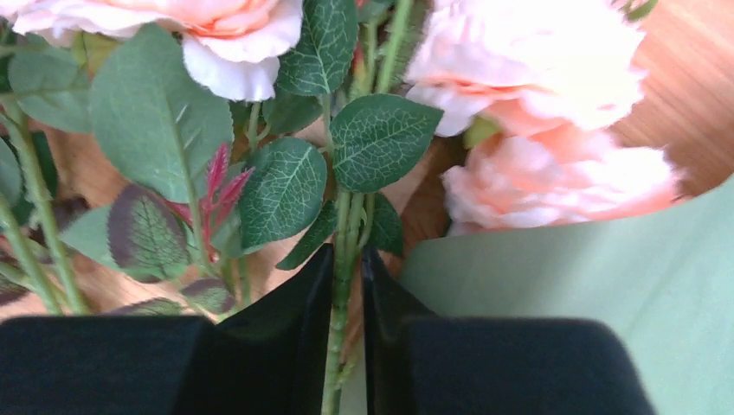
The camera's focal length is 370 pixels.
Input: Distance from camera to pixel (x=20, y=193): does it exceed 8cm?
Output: Yes
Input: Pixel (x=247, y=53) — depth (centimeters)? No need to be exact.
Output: 10cm.
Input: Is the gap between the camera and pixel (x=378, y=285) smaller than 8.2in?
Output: Yes
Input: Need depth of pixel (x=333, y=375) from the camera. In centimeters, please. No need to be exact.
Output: Somewhere near 14cm.
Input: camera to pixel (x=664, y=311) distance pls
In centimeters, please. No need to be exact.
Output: 10cm, roughly.
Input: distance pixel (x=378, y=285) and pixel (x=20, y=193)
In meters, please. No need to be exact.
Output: ~0.13m
